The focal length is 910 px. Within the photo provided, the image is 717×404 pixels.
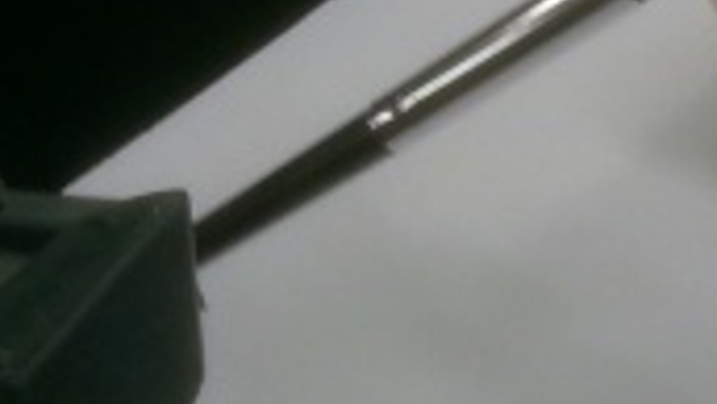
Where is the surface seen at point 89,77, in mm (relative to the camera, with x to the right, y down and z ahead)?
(-247, -117, 867)

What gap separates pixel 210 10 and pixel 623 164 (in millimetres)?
668

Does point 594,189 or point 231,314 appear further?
point 231,314

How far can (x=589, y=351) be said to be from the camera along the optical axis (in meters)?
0.257

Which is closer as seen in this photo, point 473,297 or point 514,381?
point 514,381

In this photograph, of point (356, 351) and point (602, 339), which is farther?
point (356, 351)

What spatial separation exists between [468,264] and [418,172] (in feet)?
0.194

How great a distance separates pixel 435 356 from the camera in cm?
28.4

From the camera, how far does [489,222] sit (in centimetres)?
31.4

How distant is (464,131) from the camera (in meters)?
0.356

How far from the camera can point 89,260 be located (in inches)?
3.42

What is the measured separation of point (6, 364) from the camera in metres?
0.070

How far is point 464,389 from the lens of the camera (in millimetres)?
269

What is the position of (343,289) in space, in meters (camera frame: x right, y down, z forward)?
(-0.004, 0.031, 0.325)

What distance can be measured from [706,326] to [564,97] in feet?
0.412

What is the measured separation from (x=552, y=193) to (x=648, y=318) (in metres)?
0.068

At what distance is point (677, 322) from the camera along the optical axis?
0.816 feet

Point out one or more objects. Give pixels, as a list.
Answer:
- brush [485, 64]
